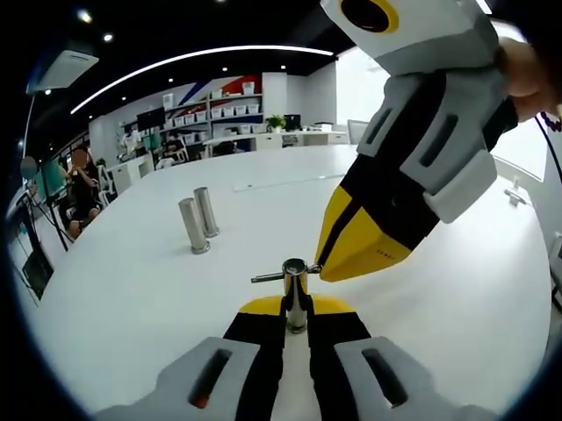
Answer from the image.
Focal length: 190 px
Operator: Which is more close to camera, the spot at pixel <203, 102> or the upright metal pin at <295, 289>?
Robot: the upright metal pin at <295, 289>
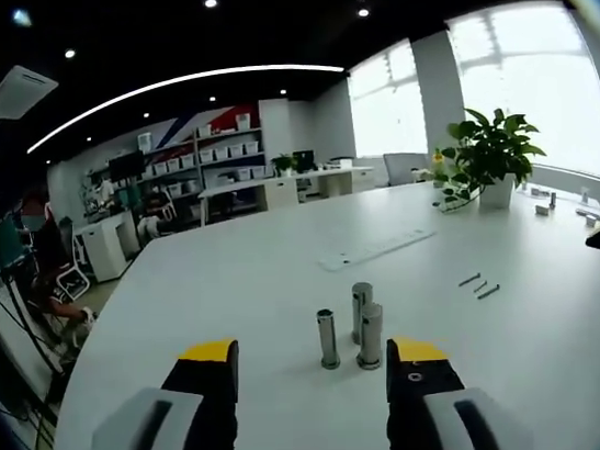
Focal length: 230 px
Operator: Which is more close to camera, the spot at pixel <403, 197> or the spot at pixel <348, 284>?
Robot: the spot at pixel <348, 284>
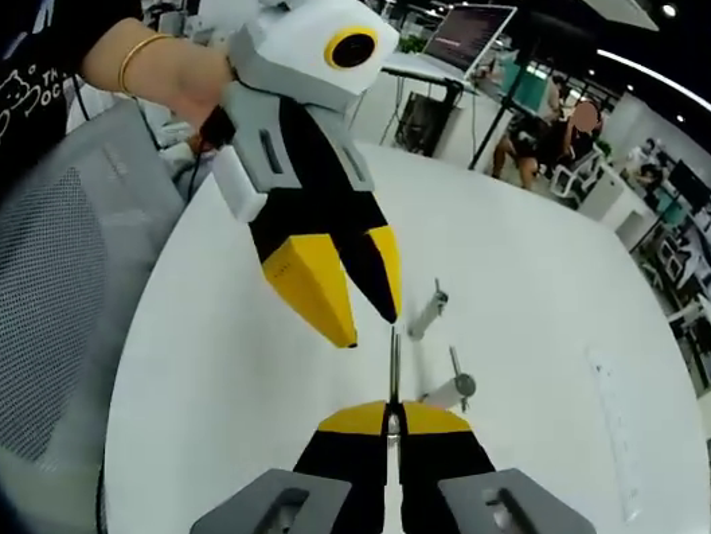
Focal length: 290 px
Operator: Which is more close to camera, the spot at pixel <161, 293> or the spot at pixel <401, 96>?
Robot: the spot at pixel <161, 293>
